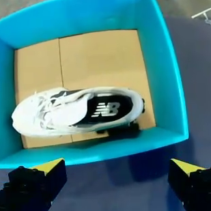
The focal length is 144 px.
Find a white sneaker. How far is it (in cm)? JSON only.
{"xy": [78, 110], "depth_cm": 22.0}
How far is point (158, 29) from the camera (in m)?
0.24
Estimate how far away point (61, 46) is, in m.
0.33
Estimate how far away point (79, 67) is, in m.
0.34
